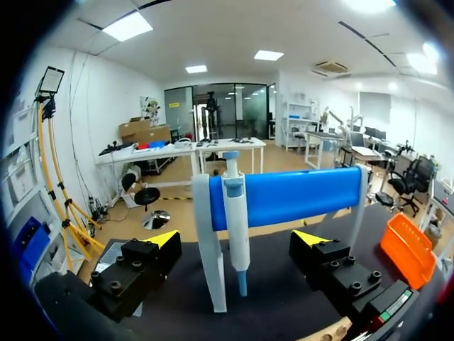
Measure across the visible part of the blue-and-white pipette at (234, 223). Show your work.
Physical size: about 2.3 cm
Edge pixels: (226, 224), (247, 223)
Apparent size = sqrt((247 - 226)^2 + (224 - 223)^2) = 21 px
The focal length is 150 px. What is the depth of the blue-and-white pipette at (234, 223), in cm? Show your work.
Depth = focal length * physical size / apparent size = 150 * 2.3 / 21 = 16.4 cm
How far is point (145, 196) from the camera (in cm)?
140.7
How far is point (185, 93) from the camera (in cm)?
483.4
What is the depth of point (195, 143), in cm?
181.1
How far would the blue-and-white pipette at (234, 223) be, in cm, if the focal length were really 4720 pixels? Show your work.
Depth = focal length * physical size / apparent size = 4720 * 2.3 / 21 = 517.0 cm
